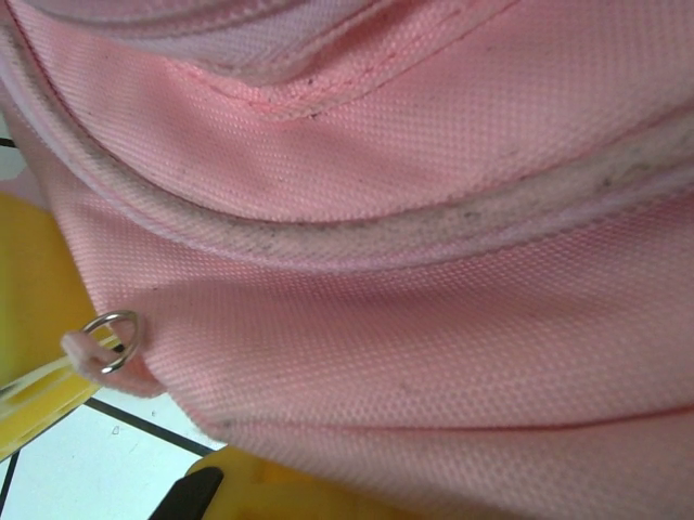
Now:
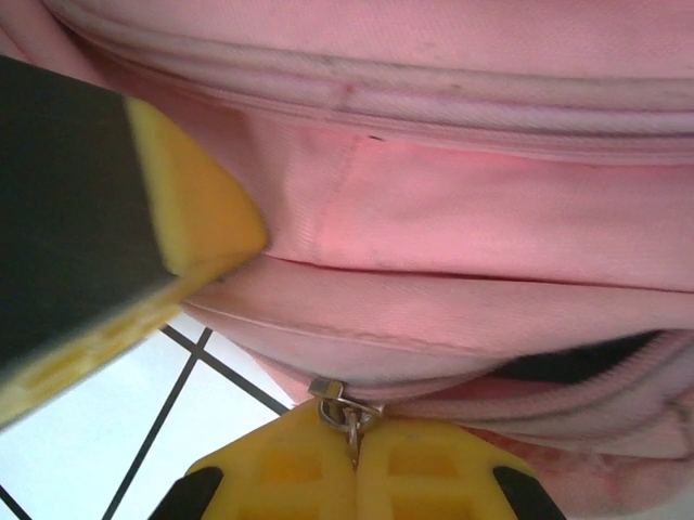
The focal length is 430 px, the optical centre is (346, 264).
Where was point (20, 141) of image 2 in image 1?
out of view
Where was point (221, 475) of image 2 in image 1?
on the gripper
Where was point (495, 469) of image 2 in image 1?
on the gripper
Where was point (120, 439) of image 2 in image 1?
out of view
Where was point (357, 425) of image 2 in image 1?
on the gripper
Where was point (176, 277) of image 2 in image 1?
moved
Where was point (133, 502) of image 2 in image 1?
out of view
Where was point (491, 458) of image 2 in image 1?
on the gripper
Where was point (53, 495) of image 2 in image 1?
out of view
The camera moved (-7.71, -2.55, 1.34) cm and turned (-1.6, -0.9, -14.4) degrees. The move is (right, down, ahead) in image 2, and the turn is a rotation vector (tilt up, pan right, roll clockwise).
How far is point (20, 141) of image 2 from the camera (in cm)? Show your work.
Same point in image 1: out of view, so can't triangulate
Depth ≈ 6.0 cm
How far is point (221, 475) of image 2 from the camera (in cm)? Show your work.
Same point in image 1: it moves with the camera, so can't triangulate
Depth ≈ 6.1 cm
